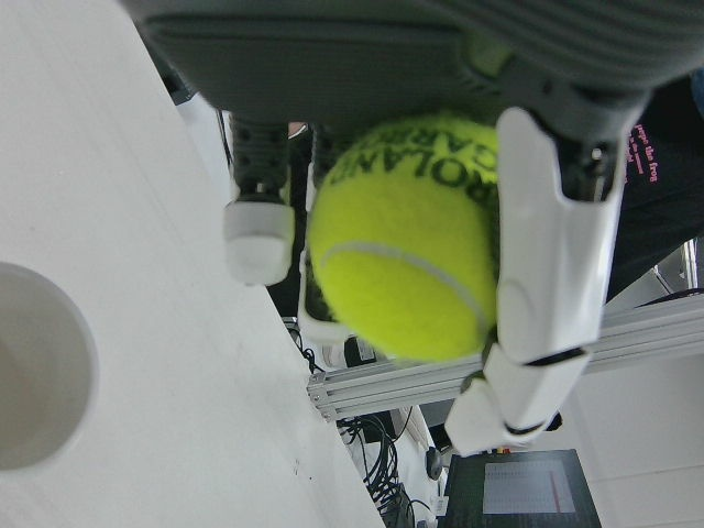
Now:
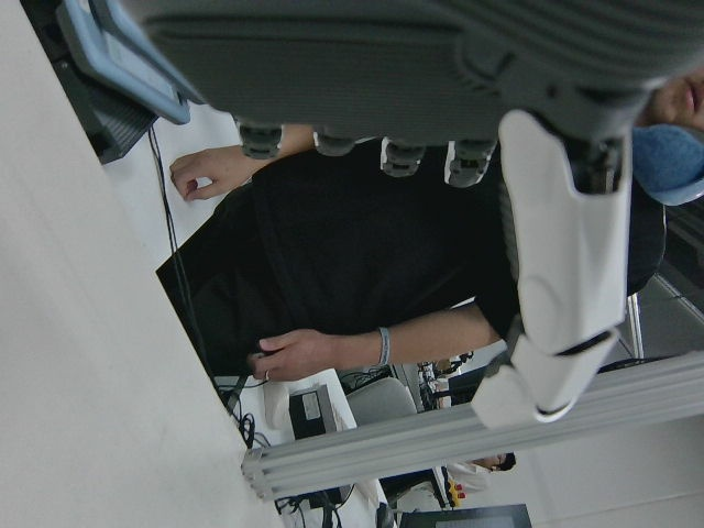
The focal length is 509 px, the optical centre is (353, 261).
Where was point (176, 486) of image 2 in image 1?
[253, 396]
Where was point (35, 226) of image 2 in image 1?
[125, 152]
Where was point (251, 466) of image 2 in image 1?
[315, 388]
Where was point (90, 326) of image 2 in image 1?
[175, 246]
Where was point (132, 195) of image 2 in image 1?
[198, 138]
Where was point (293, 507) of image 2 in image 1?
[351, 436]
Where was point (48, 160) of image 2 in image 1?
[132, 94]
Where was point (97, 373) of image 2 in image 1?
[183, 288]
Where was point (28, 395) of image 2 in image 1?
[129, 299]
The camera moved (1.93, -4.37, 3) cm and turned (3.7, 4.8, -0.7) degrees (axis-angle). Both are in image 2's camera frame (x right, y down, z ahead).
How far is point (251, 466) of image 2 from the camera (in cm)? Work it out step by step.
In image 1: (315, 388)
Lens distortion: small
Without the rotation = (315, 388) rotated by (-3.7, -4.8, 0.7) degrees = (269, 424)
Disparity in y = 424 - 466 = -42 px
Pixels from centre = 424 - 261 = 163 px
Depth = (focal length * move down - pixels from centre * move ahead) / disparity = (509 * (-4.37) - 163 * 3) / (-42) = (-2224.33 - 489) / (-42) = -2713.33 / (-42) = 64.6 cm
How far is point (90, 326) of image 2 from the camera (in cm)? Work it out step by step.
In image 1: (175, 246)
Lens distortion: small
Without the rotation = (175, 246) rotated by (-3.7, -4.8, 0.7) degrees = (126, 276)
Disparity in y = 276 - 326 = -50 px
Pixels from centre = 276 - 261 = 15 px
Depth = (focal length * move down - pixels from centre * move ahead) / disparity = (509 * (-4.37) - 15 * 3) / (-50) = (-2224.33 - 45) / (-50) = -2269.33 / (-50) = 45.4 cm
